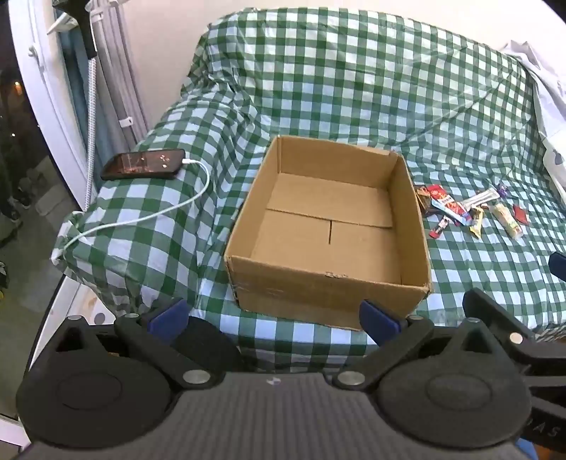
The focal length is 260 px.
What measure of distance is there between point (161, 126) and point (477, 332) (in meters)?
0.647

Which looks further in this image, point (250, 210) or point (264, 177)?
point (264, 177)

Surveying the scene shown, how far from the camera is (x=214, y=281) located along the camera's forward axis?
0.448 meters

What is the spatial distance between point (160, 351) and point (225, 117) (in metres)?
0.667

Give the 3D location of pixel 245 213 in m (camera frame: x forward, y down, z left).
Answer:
(0.398, -0.035, 0.045)

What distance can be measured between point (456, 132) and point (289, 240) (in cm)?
69.2

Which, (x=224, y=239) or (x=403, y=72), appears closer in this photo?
(x=224, y=239)

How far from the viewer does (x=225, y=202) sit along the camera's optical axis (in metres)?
0.589

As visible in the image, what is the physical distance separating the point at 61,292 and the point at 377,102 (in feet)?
4.465

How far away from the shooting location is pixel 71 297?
868 mm

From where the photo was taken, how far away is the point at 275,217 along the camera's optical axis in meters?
0.518

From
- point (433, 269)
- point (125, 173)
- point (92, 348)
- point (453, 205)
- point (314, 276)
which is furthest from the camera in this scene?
point (453, 205)

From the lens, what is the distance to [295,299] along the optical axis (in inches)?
14.22

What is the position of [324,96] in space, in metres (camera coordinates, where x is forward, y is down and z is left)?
(0.694, -0.415, -0.147)

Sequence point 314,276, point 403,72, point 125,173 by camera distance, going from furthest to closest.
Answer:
point 403,72, point 125,173, point 314,276

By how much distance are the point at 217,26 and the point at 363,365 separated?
0.878 m

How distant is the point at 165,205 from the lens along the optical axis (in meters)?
0.385

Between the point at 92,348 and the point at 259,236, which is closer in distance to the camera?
the point at 92,348

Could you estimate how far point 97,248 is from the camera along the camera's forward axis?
11.63 inches

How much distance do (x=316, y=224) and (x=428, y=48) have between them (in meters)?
0.681

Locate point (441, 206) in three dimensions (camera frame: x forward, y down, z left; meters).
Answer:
(0.547, -0.075, -0.406)

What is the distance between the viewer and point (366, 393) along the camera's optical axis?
0.053 m

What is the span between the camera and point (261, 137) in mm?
730
